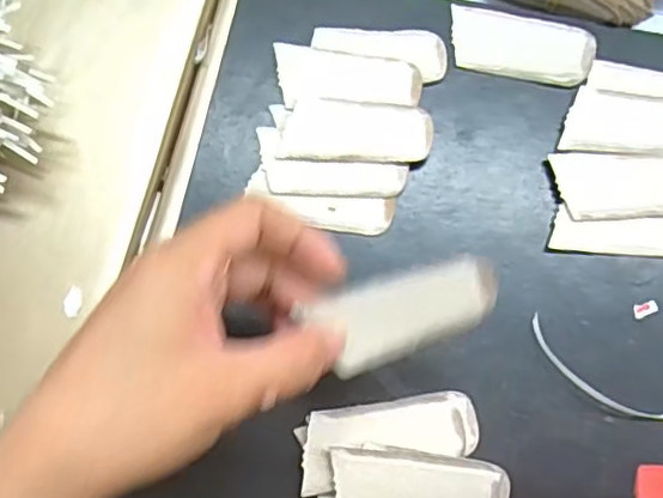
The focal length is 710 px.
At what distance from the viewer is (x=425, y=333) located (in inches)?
10.59

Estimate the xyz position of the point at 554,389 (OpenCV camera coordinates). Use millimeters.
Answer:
(102, 65, 324)

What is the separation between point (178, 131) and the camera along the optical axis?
378 mm

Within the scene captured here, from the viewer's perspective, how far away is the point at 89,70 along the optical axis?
37.6 centimetres

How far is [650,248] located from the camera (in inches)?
13.15

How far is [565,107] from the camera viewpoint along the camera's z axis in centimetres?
34.8

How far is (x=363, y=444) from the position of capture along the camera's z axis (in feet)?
0.99

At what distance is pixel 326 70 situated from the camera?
1.144 ft

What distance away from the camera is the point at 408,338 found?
269 millimetres

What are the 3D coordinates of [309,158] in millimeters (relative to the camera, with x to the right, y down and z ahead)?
(-11, -43, 339)

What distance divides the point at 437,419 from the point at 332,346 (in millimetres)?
79

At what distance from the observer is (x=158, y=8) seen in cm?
38.5

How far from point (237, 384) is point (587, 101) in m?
0.23

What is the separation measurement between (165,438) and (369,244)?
15.0 cm

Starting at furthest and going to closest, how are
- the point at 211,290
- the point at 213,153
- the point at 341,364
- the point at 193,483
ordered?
the point at 213,153
the point at 193,483
the point at 341,364
the point at 211,290

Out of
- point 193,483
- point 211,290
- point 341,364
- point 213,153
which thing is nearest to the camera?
point 211,290

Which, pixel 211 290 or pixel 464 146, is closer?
pixel 211 290

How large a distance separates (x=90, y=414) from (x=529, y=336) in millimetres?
201

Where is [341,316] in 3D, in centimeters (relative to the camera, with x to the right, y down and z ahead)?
(0.4, 2.5, 26.3)

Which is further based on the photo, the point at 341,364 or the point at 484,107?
the point at 484,107

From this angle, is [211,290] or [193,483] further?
[193,483]

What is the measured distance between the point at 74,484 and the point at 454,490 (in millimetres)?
164

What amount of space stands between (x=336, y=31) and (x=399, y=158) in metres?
0.07
